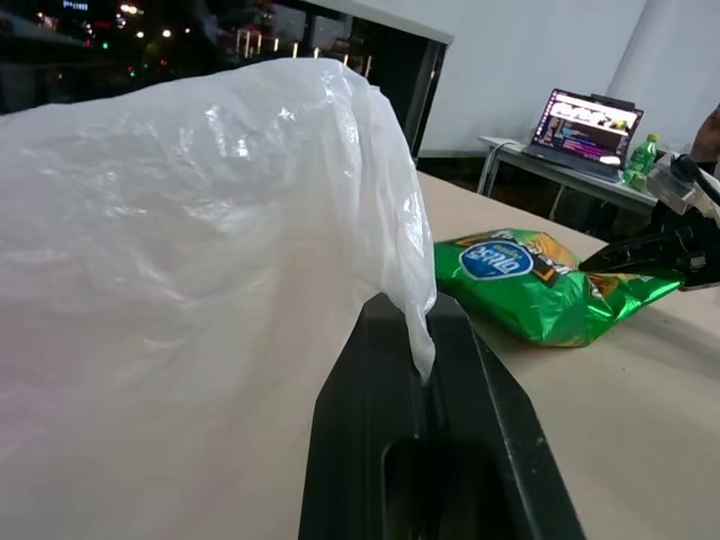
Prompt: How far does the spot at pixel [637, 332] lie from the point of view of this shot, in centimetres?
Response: about 36.1 cm

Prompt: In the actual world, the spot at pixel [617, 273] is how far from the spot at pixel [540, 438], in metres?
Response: about 0.348 m

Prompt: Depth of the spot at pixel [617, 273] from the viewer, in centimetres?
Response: about 35.4 cm

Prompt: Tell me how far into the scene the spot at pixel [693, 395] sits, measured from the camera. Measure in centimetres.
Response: about 29.7 cm

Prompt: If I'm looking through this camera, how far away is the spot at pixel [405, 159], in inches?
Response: about 3.9 in

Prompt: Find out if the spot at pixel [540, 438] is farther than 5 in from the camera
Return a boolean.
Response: false

